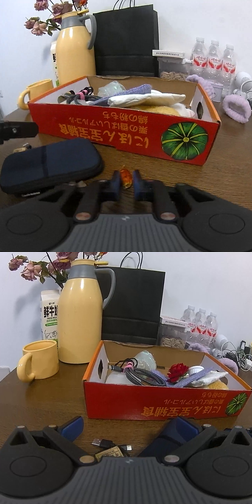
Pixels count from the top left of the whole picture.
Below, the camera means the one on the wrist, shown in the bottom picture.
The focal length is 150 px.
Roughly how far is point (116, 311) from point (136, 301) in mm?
79

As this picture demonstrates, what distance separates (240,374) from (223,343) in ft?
0.594

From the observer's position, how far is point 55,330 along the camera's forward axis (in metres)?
0.453

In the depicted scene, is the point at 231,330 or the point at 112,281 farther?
the point at 231,330

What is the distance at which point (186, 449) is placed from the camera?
65 millimetres

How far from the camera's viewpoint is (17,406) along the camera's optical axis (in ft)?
0.732

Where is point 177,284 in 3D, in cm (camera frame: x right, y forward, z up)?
(22.8, 52.2, 42.2)

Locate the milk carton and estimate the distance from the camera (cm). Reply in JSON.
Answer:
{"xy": [49, 316], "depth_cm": 41.8}

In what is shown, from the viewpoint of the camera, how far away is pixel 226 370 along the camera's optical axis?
0.311 meters

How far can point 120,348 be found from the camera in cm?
40.3

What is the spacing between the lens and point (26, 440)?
69mm

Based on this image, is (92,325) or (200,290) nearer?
(92,325)

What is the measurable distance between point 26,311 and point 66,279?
0.306 meters

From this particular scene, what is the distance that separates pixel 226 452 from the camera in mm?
52

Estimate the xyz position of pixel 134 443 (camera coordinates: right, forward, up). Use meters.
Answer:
(0.011, 0.191, -0.093)

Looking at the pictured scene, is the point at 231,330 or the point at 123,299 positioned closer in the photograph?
the point at 123,299

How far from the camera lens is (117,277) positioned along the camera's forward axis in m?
0.433

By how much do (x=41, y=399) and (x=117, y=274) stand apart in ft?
1.550

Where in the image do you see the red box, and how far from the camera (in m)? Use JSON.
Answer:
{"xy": [150, 405], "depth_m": 0.213}
